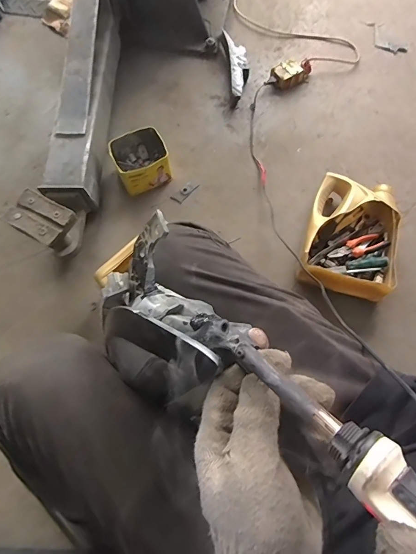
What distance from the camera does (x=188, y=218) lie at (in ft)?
2.974

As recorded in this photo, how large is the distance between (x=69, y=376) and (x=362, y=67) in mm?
1263

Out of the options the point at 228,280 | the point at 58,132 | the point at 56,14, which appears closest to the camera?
the point at 228,280

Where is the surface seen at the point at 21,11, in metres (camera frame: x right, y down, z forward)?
(-0.632, -0.906, 1.204)

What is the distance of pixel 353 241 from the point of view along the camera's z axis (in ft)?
2.790

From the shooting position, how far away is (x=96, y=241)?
2.984 ft

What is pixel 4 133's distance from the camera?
1.010 metres

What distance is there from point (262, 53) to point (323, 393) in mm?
1229

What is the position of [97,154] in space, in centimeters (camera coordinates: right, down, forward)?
(-27.7, -31.1, 90.4)

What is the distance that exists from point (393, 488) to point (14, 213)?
765 mm

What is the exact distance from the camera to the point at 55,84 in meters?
1.095

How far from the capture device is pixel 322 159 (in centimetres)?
98.9

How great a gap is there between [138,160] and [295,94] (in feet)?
1.733

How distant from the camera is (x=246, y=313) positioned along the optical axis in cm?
39.0

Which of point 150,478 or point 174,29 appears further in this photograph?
point 174,29

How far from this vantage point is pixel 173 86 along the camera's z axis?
1096mm

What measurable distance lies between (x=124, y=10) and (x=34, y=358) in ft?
3.682

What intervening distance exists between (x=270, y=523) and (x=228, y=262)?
280mm

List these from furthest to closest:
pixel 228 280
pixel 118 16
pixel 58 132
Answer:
pixel 118 16
pixel 58 132
pixel 228 280

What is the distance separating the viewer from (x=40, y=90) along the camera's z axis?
1.086m

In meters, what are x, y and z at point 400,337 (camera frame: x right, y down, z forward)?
(0.432, 0.135, 0.792)

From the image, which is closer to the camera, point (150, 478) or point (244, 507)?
point (244, 507)

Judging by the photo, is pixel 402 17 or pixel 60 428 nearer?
pixel 60 428
